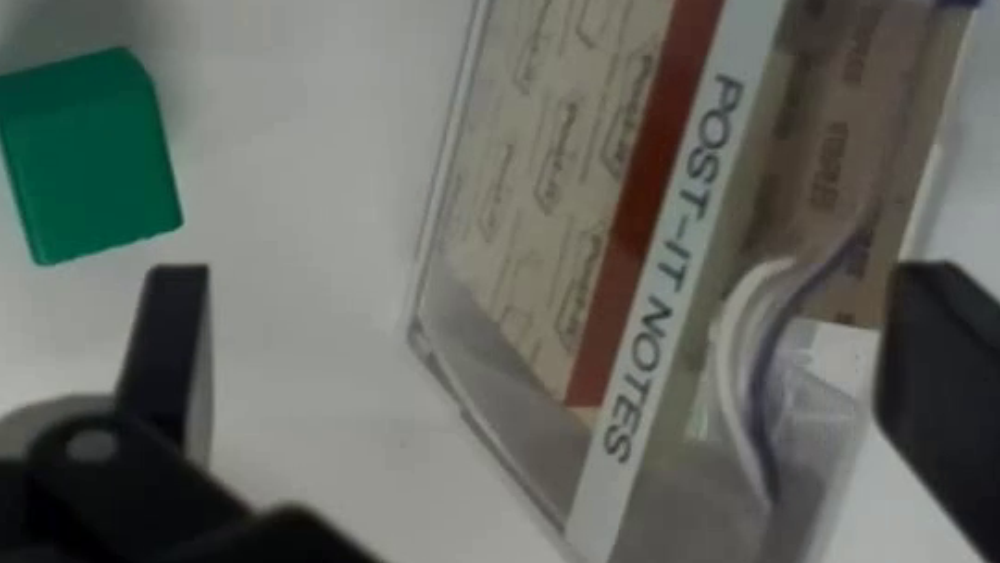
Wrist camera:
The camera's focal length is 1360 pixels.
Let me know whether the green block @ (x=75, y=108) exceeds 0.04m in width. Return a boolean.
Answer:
false
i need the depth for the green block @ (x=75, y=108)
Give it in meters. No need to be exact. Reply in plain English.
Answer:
In camera coordinates, the green block @ (x=75, y=108) has a depth of 0.25m.
